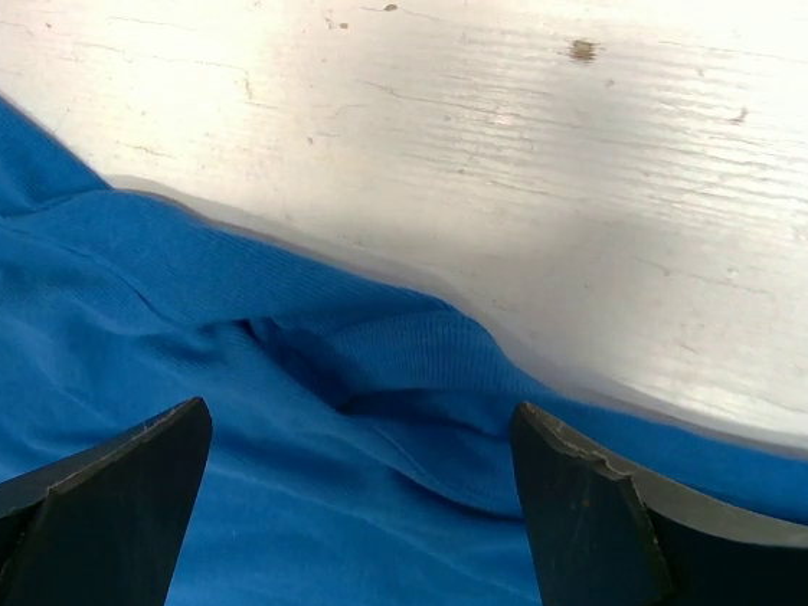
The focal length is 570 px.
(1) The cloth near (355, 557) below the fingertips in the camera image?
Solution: yes
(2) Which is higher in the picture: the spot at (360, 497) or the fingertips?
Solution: the fingertips
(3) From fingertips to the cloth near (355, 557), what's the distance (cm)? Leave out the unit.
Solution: 10
